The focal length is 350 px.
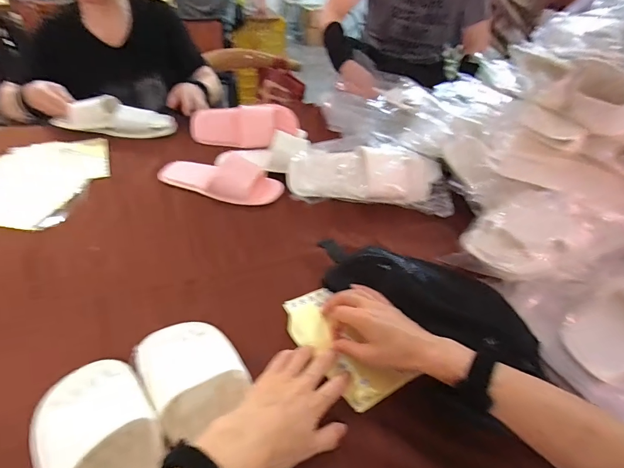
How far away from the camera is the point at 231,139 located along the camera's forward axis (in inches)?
31.51

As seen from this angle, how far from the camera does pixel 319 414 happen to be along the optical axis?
35.5 centimetres

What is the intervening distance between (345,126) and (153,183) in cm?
51.0

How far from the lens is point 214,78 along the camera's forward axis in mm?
1062

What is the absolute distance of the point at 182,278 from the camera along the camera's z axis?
505mm

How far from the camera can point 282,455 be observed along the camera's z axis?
30.5 cm

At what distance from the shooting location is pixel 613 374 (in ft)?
1.484

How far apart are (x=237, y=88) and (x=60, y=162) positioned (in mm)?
1934

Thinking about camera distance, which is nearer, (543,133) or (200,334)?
(200,334)

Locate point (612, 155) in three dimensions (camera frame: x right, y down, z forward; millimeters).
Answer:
(470, -122, 549)

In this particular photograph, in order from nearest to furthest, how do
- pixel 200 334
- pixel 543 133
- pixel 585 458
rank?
pixel 585 458
pixel 200 334
pixel 543 133

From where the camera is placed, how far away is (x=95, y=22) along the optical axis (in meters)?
0.949

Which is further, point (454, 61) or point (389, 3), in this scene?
point (454, 61)

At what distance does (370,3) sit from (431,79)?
13.68 inches

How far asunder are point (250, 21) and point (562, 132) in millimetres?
2276

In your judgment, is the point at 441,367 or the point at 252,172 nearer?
the point at 441,367

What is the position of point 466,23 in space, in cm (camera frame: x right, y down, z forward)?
(49.9, -67.8, 113.4)

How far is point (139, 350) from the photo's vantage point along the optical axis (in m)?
0.411

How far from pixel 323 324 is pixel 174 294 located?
20.9 centimetres

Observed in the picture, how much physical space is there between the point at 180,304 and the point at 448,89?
713 mm

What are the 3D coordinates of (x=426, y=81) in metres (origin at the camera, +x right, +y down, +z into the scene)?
(0.433, -0.577, 1.326)

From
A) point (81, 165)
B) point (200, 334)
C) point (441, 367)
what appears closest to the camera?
point (441, 367)

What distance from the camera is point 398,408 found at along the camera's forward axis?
38.9 centimetres
